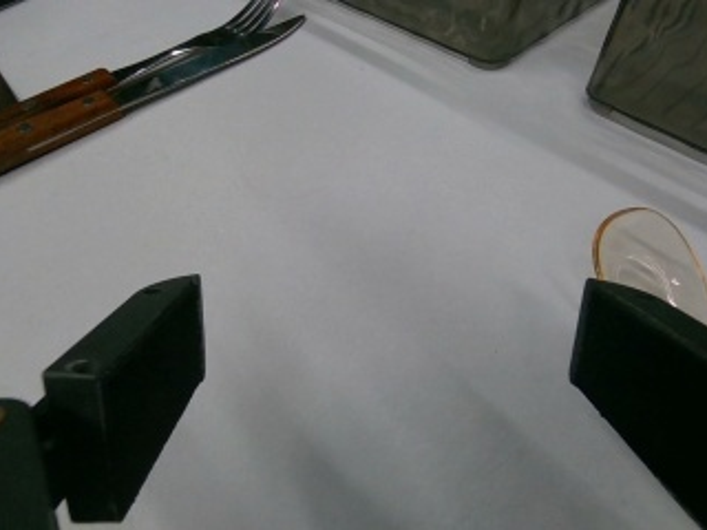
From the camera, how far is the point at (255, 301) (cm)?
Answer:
14.6
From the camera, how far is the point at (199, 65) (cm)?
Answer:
22.3
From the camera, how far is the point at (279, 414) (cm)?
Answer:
12.4
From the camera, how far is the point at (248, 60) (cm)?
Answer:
23.0
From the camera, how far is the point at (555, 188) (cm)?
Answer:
16.7
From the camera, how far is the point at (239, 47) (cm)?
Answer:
23.2
